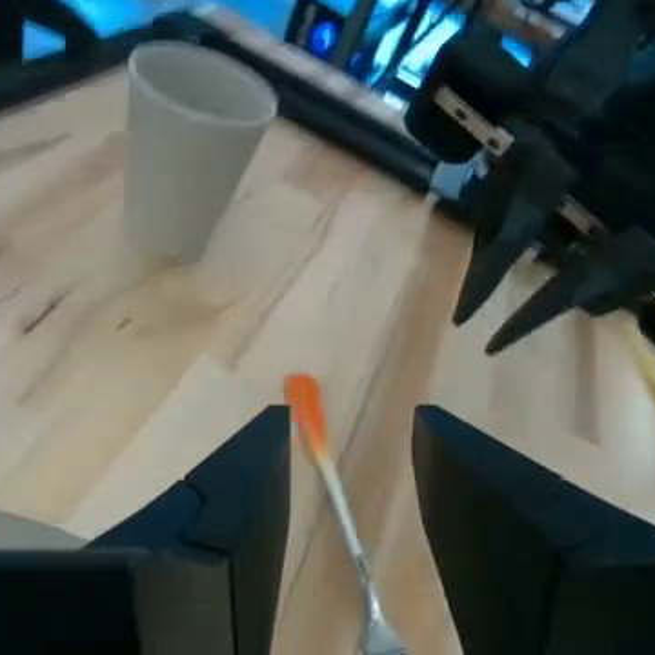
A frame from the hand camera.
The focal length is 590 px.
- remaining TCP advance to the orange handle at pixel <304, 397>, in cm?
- Along the gripper's pointing direction, the orange handle at pixel <304, 397> lies ahead of the fingertips by 21.3 centimeters.
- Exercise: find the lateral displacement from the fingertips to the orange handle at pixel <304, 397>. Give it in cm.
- With respect to the gripper tips, the lateral displacement of the orange handle at pixel <304, 397> is 1.0 centimeters to the left.
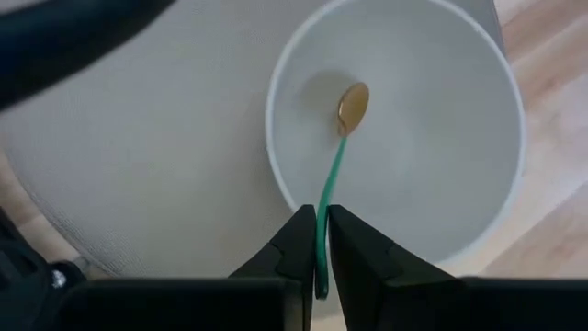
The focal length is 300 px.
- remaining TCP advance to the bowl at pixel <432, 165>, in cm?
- Along the gripper's pointing direction, the bowl at pixel <432, 165> lies ahead of the fingertips by 11.3 centimeters.
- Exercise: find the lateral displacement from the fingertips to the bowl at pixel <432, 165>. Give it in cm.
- With respect to the gripper tips, the lateral displacement of the bowl at pixel <432, 165> is 9.1 centimeters to the right.
